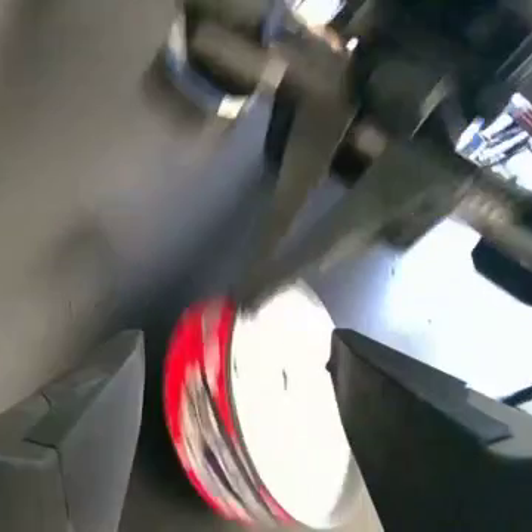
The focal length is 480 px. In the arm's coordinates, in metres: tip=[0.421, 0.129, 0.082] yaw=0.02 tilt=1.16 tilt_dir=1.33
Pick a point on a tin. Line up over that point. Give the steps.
Tin: pixel (251, 407)
Going straight down, the gripper lands at: (97, 466)
Gap right in the picture ~ 0.030 m
Gap up in the picture ~ 0.009 m
Picture right, in the arm's axes = (cos(yaw), sin(yaw)) = (cos(0.02), sin(0.02)) = (1.000, 0.020)
Picture up, in the arm's axes = (-sin(yaw), cos(yaw)) = (-0.020, 1.000)
Move = gap right * picture right + gap up * picture up = 0.030 * (1.000, 0.020) + 0.009 * (-0.020, 1.000) = (0.030, 0.010) m
Goal = tip + move = (0.421, 0.129) + (0.030, 0.010) = (0.451, 0.139) m
Length of the move = sqrt(0.030**2 + 0.010**2) = 0.032 m
Lined up before the move (within 0.02 m)? 0.032 >= 0.02, so no
